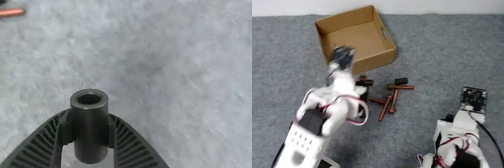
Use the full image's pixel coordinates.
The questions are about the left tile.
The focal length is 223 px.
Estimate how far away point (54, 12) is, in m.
0.265
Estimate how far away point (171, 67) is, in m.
0.263
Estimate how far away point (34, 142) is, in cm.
10.1
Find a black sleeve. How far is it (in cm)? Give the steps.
Position in the image: (89, 126)
Edges: (89, 89), (89, 163)
Size in the image = 163 - 89 = 74 px
Real size ~ 4.3 cm
Distance = focal length * real size / size in the image = 223 * 4.3 / 74 = 13.0 cm
